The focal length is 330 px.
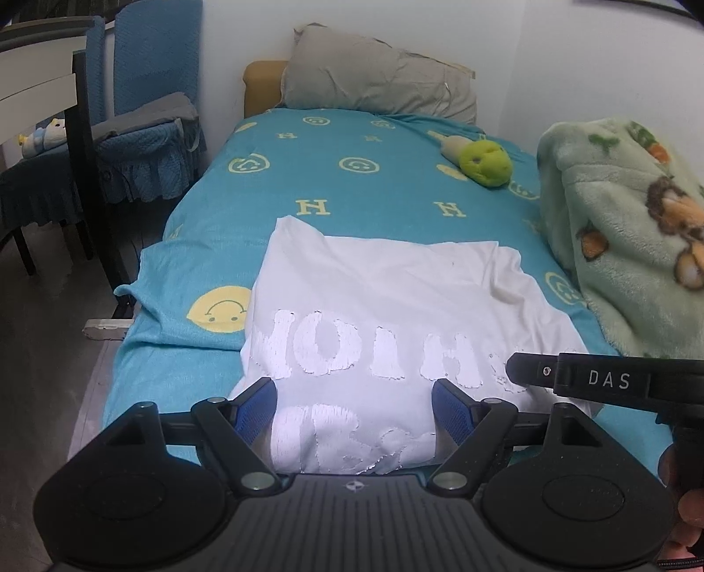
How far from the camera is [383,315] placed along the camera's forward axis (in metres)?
0.203

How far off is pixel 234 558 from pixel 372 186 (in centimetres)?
50.7

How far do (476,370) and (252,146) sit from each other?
615mm

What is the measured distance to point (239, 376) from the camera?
0.220m

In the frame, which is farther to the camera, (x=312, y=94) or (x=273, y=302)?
(x=312, y=94)

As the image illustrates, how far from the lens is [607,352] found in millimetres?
281

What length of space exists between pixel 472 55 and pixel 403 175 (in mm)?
986

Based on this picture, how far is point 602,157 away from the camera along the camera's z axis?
301 mm

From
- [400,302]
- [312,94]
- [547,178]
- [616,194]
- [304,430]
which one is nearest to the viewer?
[304,430]

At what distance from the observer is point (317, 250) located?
25.7cm

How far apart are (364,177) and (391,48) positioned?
2.535 feet

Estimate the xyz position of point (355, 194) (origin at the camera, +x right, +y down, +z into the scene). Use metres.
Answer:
(0.000, -0.162, 0.455)

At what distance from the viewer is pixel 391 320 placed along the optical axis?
0.201 metres

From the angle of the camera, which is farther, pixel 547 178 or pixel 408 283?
pixel 547 178

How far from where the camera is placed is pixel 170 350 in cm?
23.1

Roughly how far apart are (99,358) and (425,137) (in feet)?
3.442

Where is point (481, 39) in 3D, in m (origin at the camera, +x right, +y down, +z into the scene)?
(0.514, -1.093, 0.928)

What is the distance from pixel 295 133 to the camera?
683 mm

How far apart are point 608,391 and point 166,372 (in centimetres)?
27.4

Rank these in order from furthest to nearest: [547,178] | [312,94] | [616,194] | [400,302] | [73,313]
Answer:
1. [312,94]
2. [73,313]
3. [547,178]
4. [616,194]
5. [400,302]

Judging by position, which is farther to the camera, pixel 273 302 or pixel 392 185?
pixel 392 185

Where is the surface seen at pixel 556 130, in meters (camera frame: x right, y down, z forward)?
(0.305, -0.268, 0.375)

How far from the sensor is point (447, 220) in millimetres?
435
